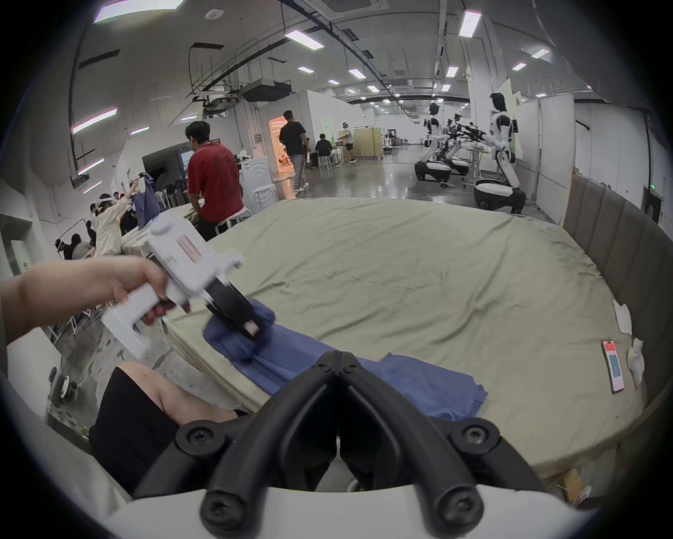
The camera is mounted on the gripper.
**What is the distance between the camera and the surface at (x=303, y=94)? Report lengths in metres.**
5.23 metres.

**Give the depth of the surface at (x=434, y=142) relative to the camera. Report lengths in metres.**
3.01 metres.

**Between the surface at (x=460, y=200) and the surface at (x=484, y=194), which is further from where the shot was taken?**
The surface at (x=460, y=200).

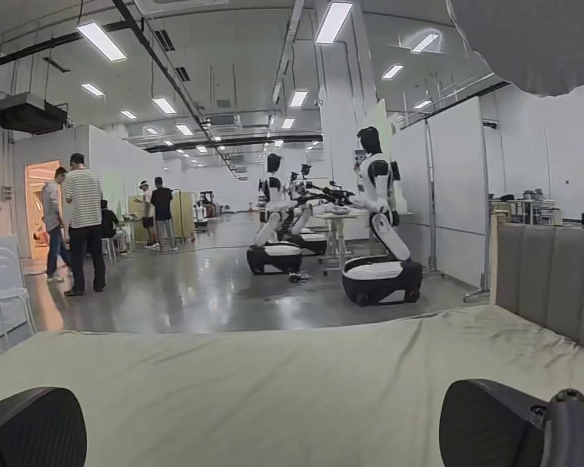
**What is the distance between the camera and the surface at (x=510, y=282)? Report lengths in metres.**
1.12 metres.

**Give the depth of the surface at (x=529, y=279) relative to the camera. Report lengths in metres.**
1.00 metres.

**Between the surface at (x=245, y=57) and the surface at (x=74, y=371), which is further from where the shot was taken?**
The surface at (x=245, y=57).

